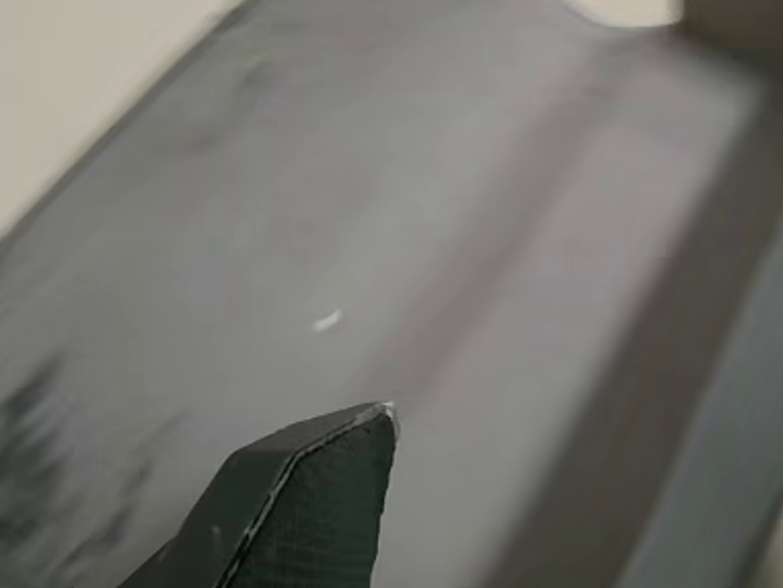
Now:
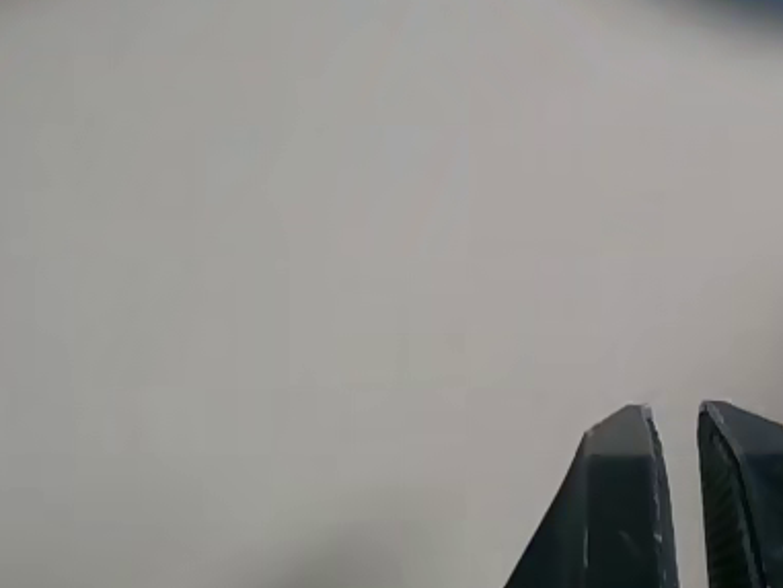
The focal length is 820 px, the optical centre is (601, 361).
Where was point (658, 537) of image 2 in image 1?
on the gripper
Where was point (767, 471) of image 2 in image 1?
on the gripper
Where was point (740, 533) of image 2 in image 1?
on the gripper
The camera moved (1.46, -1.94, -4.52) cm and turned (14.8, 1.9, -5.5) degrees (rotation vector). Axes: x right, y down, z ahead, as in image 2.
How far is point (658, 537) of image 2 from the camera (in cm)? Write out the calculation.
Match in image 1: it moves with the camera, so can't triangulate
Depth ≈ 7.0 cm
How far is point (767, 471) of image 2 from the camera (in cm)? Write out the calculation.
Match in image 1: it moves with the camera, so can't triangulate
Depth ≈ 7.6 cm
